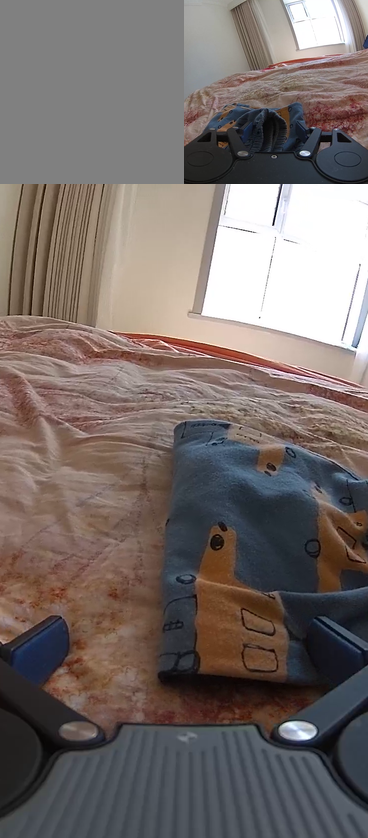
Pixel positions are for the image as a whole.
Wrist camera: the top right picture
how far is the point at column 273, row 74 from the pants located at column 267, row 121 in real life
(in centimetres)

About 40.2 cm apart.

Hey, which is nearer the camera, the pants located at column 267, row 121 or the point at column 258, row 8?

Looks like the pants located at column 267, row 121.

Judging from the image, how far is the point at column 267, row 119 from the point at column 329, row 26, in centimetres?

Best guess: 343.5 cm.

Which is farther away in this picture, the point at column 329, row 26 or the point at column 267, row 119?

Farther: the point at column 329, row 26

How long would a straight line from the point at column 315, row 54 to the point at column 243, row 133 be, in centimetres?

Looks like 262.2 cm.

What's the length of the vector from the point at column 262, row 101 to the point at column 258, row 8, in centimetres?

Straight line: 278.0 cm.

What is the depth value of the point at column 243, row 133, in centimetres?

I'd estimate 9.6 cm.

